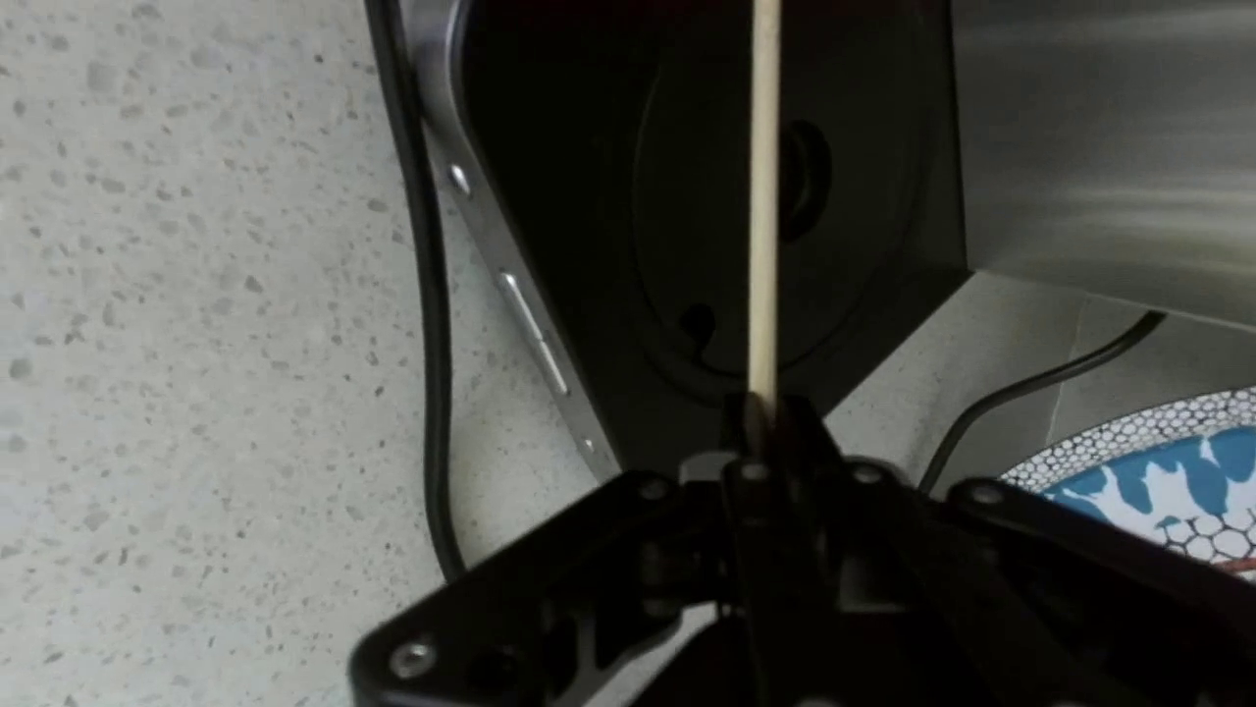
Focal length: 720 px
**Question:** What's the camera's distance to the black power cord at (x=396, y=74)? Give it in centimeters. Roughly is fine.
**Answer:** 15

